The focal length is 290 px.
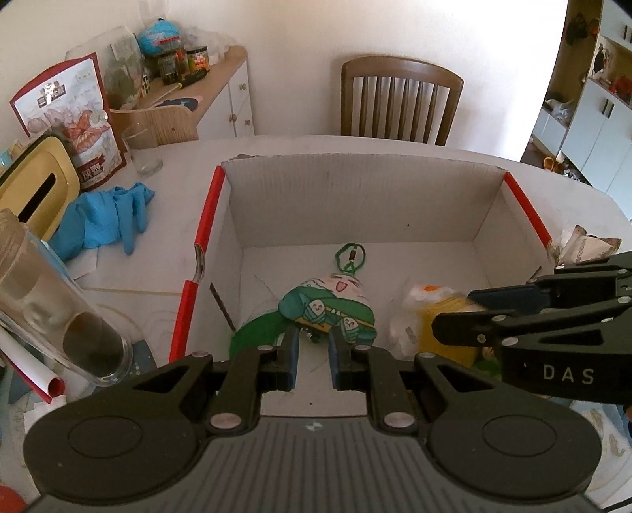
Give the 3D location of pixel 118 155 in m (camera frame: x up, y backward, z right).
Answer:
(0.188, -0.410, -0.339)

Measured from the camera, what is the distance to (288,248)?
31.1 cm

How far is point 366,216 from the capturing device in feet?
0.945

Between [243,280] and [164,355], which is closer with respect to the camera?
[164,355]

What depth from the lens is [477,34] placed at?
0.722 m

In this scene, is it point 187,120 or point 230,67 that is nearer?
point 187,120

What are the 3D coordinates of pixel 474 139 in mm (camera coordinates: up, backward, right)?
(553, -1100, 725)

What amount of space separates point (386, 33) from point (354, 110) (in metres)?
0.327

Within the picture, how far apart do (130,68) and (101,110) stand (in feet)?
1.167

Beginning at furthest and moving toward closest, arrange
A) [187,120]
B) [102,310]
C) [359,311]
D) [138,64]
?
[138,64]
[187,120]
[102,310]
[359,311]

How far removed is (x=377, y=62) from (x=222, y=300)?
3.112 feet

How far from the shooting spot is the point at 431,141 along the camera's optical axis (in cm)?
104.4

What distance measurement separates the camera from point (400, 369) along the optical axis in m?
0.086

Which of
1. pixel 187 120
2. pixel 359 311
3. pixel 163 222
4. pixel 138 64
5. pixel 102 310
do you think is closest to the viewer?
pixel 359 311

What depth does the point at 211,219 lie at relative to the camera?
20.0 cm

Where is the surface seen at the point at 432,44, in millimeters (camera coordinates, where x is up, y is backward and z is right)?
(793, -793, 435)

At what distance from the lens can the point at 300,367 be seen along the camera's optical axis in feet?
0.769

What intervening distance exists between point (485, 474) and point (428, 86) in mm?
1152

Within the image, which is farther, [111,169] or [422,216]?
[111,169]

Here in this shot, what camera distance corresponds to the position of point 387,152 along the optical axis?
440 millimetres

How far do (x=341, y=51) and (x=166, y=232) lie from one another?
91.3 cm

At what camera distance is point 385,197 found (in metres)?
0.271

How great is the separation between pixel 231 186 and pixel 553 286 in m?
0.260
